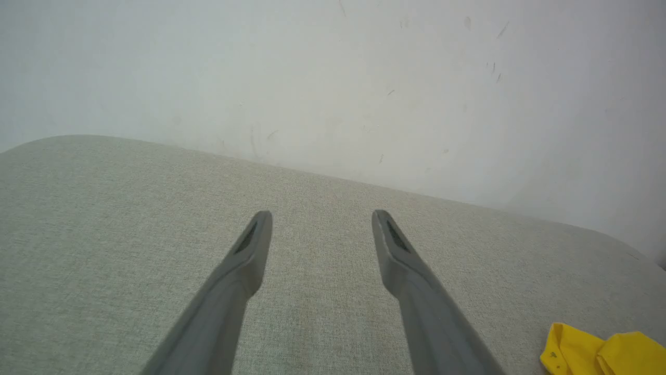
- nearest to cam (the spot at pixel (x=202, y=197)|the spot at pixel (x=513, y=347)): the spot at pixel (x=513, y=347)
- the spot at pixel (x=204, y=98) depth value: 47.2 centimeters
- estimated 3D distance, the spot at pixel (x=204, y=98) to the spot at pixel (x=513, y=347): 56.6 centimeters
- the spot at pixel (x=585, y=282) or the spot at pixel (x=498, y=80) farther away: the spot at pixel (x=498, y=80)
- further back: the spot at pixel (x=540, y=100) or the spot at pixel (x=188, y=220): the spot at pixel (x=540, y=100)
